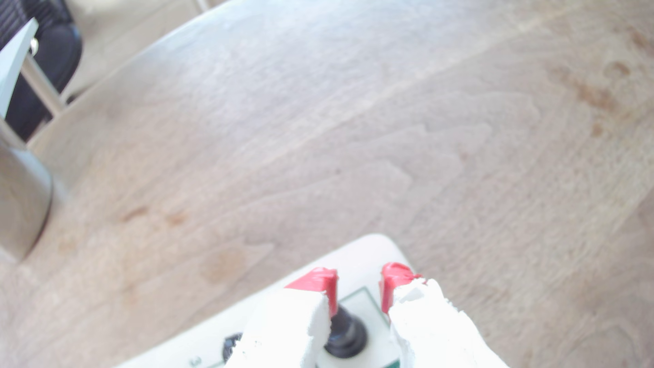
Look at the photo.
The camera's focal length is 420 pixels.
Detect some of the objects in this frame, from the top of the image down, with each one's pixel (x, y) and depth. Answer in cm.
1. black chair: [58, 55], 95.6 cm
2. white power strip: [359, 263], 19.9 cm

